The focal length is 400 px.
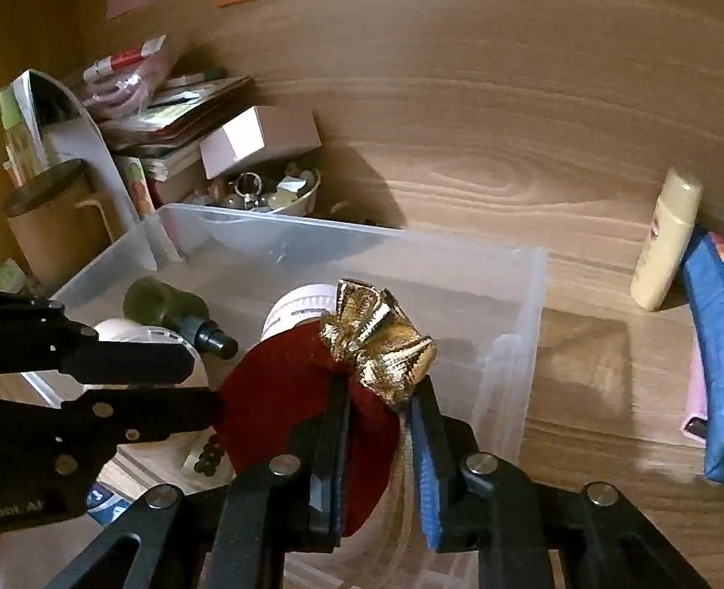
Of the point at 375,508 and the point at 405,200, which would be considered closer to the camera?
the point at 375,508

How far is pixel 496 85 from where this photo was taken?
23.5 cm

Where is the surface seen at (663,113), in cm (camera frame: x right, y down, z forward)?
(20.0, -12.0, 18.7)

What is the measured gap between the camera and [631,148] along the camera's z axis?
0.215 m

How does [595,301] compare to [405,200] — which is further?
[405,200]

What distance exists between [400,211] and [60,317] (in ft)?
0.874

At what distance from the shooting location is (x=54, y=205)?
0.247 meters

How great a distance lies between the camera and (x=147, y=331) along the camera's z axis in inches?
6.81

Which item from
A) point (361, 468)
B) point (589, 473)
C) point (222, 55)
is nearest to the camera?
point (361, 468)

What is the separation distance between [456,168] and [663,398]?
0.219 metres

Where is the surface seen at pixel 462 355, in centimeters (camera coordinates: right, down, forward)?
(5.9, 3.5, 22.6)

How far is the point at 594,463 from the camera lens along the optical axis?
6.42 inches

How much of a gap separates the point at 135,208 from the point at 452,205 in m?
0.266

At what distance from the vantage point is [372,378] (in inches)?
4.24

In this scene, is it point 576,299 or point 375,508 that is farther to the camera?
point 576,299

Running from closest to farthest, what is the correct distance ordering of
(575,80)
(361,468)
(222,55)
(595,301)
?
(361,468) → (575,80) → (595,301) → (222,55)

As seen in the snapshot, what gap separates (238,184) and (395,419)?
23.8 centimetres

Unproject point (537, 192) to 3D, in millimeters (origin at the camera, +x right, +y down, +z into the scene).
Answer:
(130, -76, 269)

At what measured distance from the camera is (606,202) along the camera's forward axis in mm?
247

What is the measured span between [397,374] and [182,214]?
0.720 ft

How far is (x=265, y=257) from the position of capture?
25.1 centimetres

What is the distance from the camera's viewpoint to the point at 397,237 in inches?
7.80

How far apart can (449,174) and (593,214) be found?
0.117 meters
